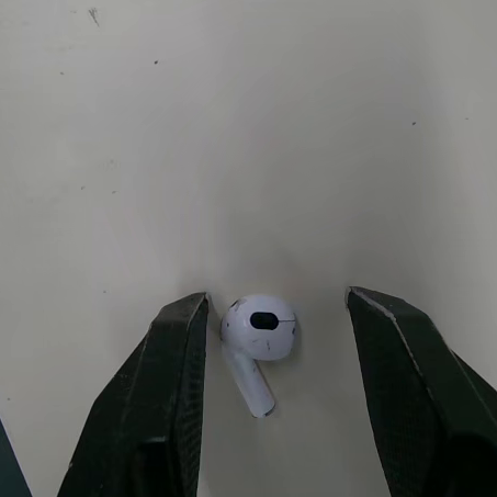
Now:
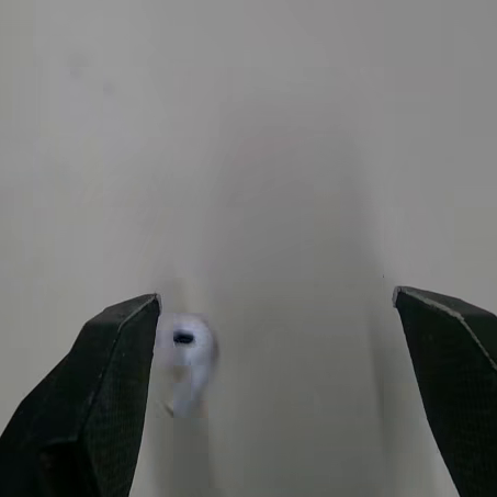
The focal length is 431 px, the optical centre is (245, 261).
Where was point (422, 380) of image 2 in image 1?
on the gripper
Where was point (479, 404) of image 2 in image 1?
on the gripper
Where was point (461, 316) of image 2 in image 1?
on the gripper
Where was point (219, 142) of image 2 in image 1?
[296, 82]
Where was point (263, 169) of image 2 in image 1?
[361, 110]
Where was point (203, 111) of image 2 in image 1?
[267, 42]
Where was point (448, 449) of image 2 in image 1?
on the gripper
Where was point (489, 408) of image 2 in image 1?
on the gripper
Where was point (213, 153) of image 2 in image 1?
[289, 99]
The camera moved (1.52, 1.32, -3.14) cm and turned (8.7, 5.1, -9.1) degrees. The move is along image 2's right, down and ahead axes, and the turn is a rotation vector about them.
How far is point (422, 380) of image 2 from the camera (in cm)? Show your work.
Same point in image 1: it moves with the camera, so can't triangulate
Depth by eye ~ 8.9 cm
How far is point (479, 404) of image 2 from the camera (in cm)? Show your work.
Same point in image 1: it moves with the camera, so can't triangulate
Depth by eye ~ 6.8 cm
